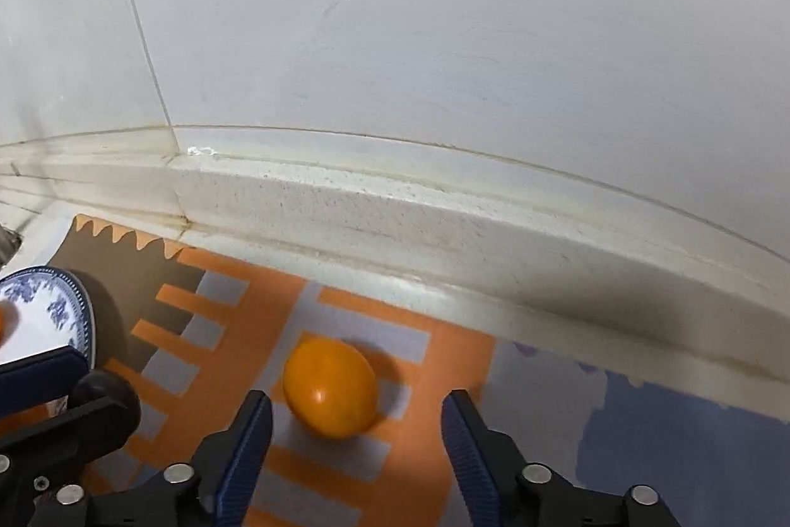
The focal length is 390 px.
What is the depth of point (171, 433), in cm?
13.8
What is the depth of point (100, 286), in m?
0.194
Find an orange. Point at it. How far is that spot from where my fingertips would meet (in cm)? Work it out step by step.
Where the fingertips would meet: at (359, 400), depth ≈ 12.9 cm
Orange: at (331, 390), depth ≈ 12.1 cm
Forward = object depth − fingertip depth = 12.1 − 12.9 = -0.8 cm
Right of the fingertips ≈ -0.9 cm
Down from the fingertips ≈ -0.6 cm
Total distance = √(forward² + right² + down²) = √((-0.8)² + (-0.9)² + (-0.6)²) = 1.3 cm
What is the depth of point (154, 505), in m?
0.061
